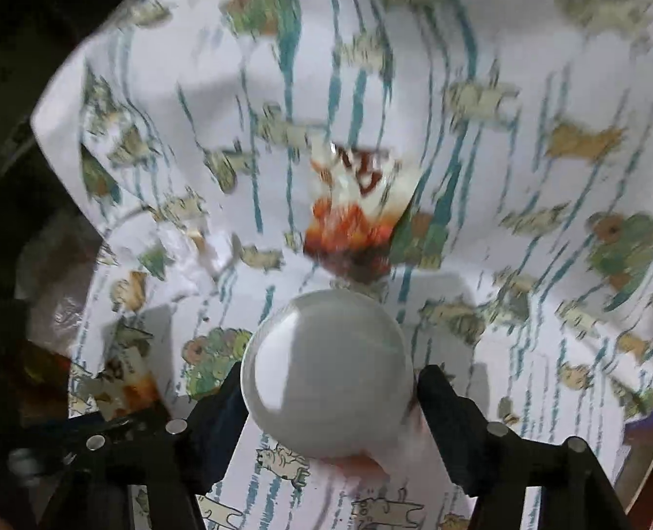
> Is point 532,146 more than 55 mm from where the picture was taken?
Yep.
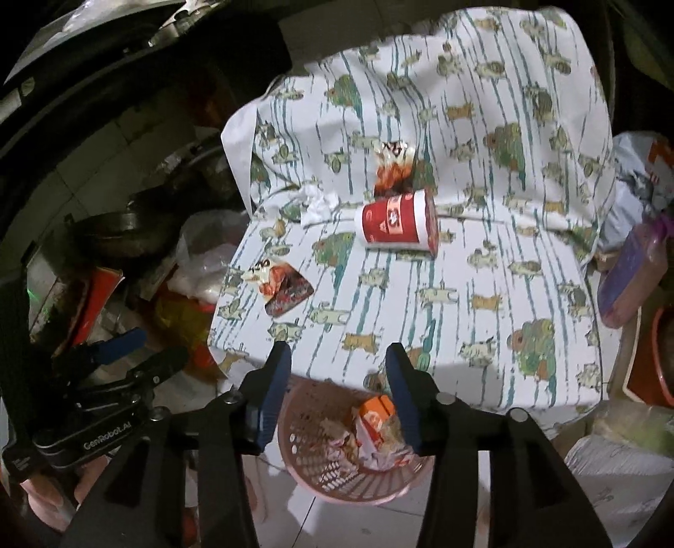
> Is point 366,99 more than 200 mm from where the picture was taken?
Yep.
